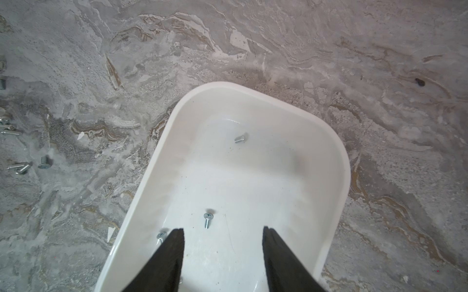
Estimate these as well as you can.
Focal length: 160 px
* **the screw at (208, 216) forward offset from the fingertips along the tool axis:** 3.1 inches
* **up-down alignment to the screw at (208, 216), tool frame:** 2.9 inches down
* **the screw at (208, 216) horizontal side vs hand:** left
